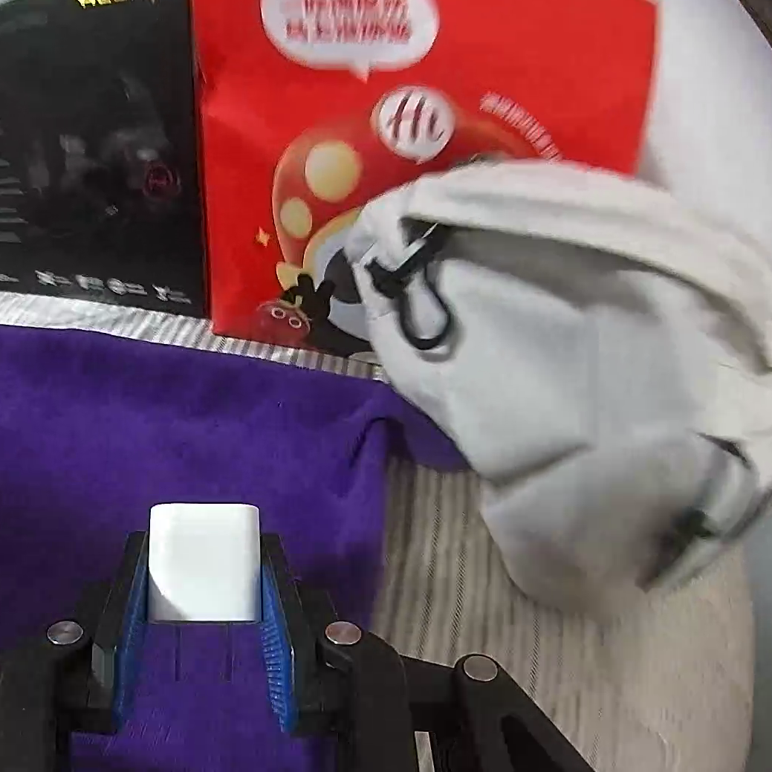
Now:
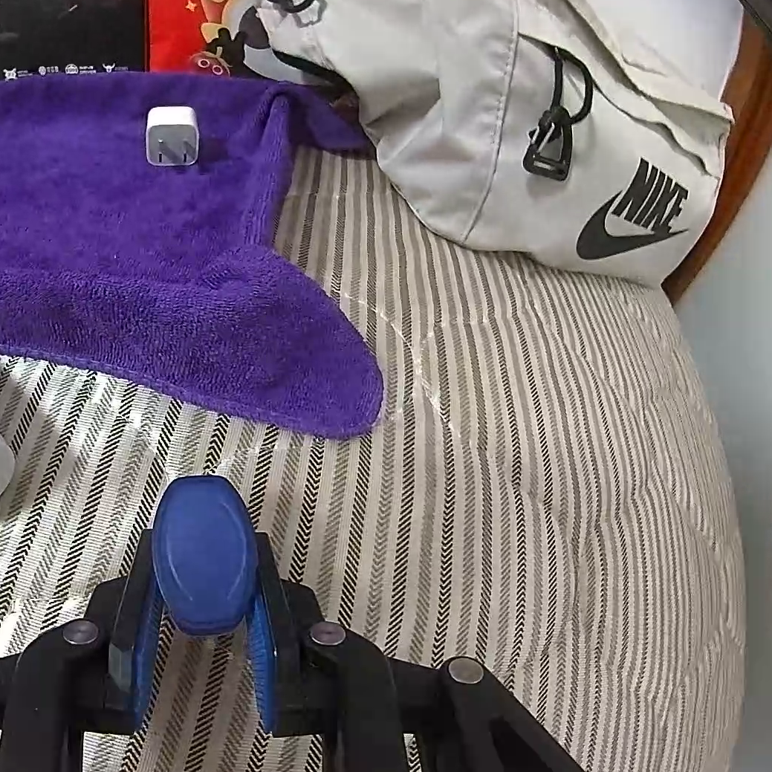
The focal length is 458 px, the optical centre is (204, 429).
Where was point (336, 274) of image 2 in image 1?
hidden
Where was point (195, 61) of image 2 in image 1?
[268, 309]
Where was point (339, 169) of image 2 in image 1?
[432, 497]
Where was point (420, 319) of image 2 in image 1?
hidden
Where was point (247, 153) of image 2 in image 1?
[331, 492]
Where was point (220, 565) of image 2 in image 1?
moved
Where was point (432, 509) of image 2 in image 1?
out of view
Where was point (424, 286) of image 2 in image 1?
hidden
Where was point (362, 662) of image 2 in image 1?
on the gripper
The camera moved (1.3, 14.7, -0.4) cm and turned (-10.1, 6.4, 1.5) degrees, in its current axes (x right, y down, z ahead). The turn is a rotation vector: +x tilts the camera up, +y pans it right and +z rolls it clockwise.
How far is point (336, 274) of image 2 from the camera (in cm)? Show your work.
Match in image 1: hidden, so can't triangulate
Depth: about 18.5 cm
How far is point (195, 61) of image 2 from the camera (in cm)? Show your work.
Match in image 1: (268, 309)
Lens distortion: too large to triangulate
Depth: about 25.0 cm
